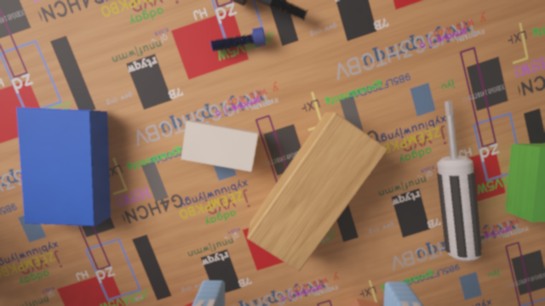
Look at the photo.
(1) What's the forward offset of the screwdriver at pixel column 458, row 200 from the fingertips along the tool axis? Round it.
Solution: About 0.08 m
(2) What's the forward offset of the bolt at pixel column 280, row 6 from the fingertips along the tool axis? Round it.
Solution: About 0.09 m
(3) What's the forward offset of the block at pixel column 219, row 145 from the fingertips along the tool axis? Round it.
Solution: About 0.08 m
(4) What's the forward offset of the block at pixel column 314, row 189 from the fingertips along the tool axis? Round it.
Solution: About 0.07 m
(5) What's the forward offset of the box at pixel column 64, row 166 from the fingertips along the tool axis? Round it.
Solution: About 0.08 m
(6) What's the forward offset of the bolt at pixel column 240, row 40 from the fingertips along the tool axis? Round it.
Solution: About 0.10 m
